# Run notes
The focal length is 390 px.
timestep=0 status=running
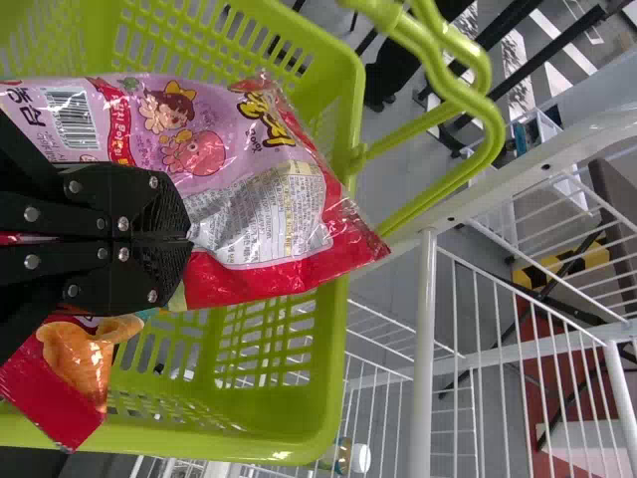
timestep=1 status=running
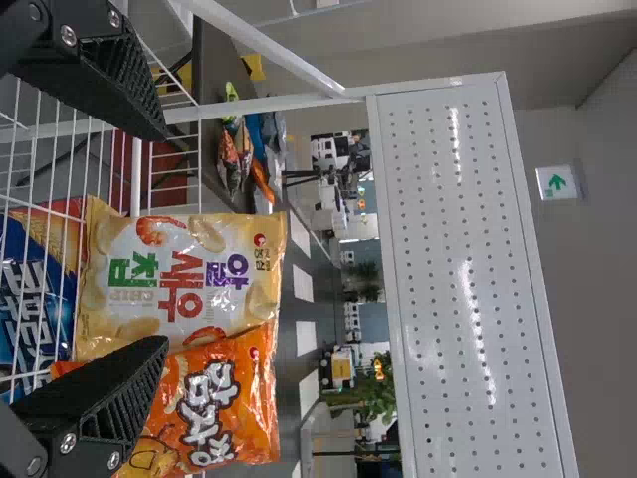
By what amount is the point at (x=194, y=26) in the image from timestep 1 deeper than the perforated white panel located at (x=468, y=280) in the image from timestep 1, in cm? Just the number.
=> 94.7
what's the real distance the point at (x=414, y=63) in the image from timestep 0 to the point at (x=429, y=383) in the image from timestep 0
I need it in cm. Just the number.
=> 184.4
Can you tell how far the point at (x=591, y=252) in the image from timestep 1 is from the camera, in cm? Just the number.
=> 231.0
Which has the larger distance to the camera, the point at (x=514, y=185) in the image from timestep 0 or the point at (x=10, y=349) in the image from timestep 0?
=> point at (x=514, y=185) in the image from timestep 0
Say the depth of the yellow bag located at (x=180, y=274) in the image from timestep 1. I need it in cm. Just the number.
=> 45.5
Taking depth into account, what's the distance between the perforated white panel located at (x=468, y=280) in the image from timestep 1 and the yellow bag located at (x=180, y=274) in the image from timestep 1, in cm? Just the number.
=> 34.4
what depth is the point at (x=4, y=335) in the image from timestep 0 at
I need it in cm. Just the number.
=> 9.5
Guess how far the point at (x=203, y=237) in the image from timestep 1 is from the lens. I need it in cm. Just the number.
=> 47.4
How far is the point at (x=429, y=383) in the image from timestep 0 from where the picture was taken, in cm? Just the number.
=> 24.6
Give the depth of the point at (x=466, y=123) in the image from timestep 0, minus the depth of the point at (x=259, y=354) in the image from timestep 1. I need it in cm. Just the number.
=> 187.5
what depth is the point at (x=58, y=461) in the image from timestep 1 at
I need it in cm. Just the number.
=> 9.2
